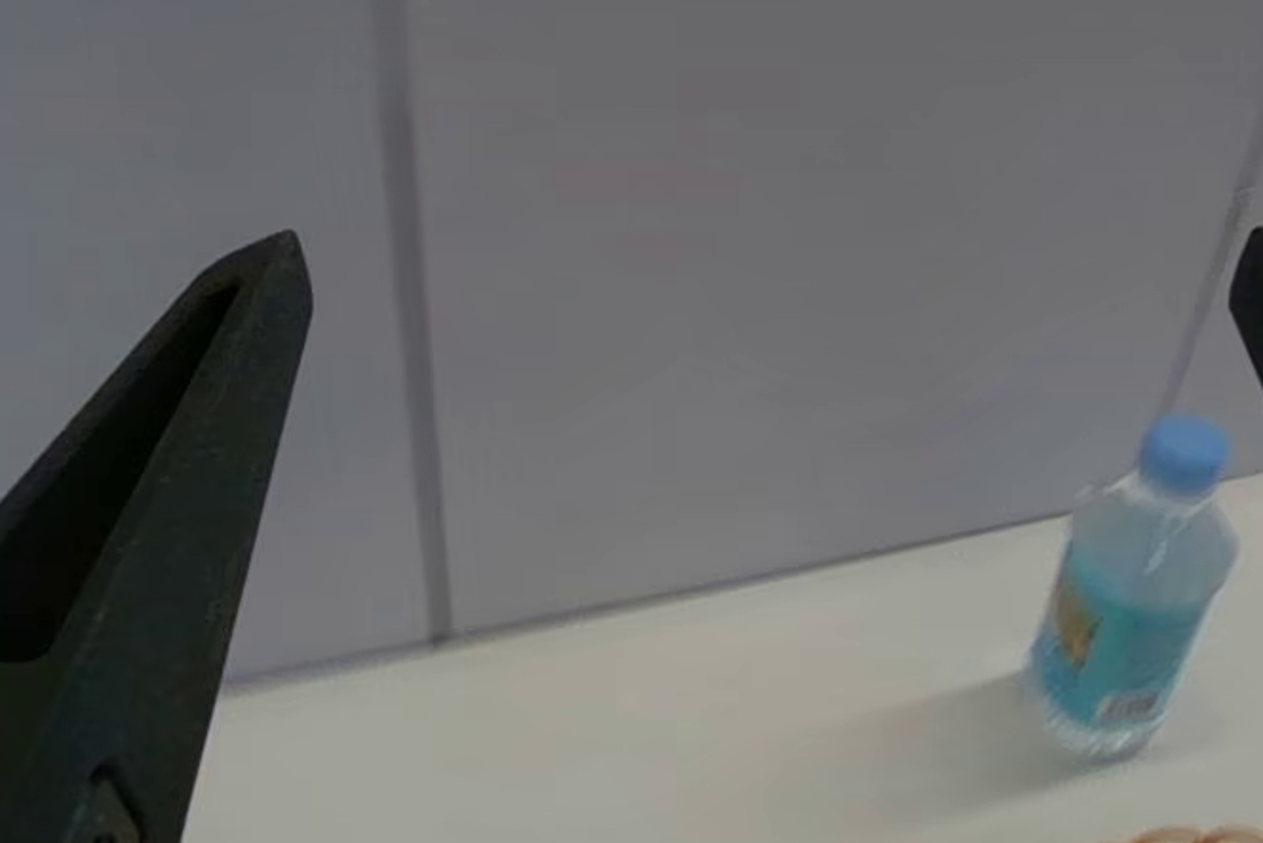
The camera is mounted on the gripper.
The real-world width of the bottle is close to 61 millimetres.
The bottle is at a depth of 511 millimetres.
